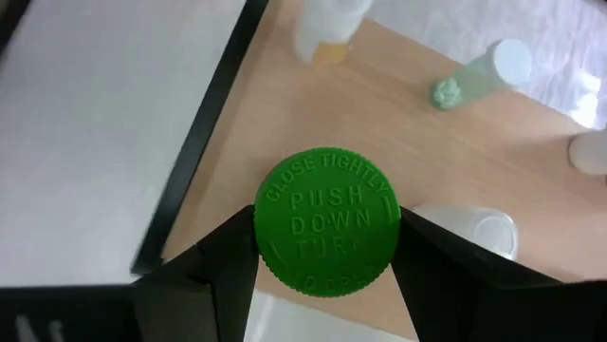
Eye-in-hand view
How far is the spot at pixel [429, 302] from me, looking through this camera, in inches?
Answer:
around 3.0 in
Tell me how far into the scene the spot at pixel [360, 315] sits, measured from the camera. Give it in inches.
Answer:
around 7.7 in
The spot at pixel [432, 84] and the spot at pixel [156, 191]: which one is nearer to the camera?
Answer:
the spot at pixel [432, 84]
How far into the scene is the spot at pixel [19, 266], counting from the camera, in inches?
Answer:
around 11.5 in
